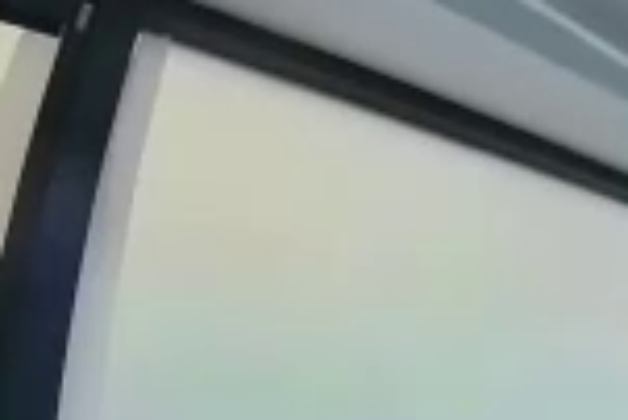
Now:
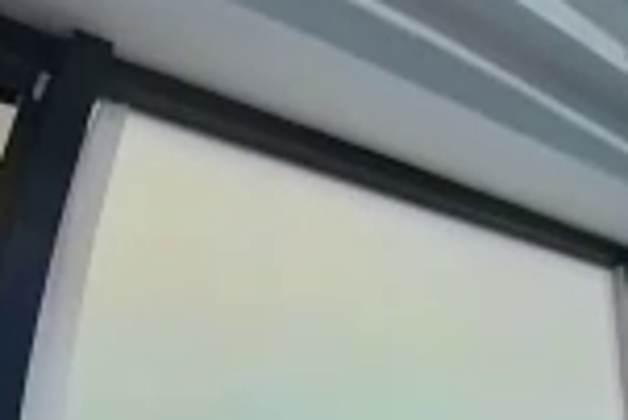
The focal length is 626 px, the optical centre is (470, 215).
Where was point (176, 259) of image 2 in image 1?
[221, 192]
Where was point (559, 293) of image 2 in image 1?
[597, 234]
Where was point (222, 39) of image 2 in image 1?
out of view
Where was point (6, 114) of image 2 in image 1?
[49, 46]
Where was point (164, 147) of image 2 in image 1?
[207, 80]
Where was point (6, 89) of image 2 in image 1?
[49, 21]
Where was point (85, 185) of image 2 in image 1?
[128, 118]
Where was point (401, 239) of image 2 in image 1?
[442, 175]
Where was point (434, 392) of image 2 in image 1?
[474, 328]
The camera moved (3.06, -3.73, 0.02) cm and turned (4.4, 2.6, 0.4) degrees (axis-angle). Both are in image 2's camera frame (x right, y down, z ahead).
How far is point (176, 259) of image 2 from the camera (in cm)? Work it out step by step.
Match in image 1: (221, 192)
Lens distortion: too large to triangulate
Depth: about 112.3 cm
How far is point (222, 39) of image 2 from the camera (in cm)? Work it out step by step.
Match in image 1: out of view, so can't triangulate
Depth: about 107.3 cm
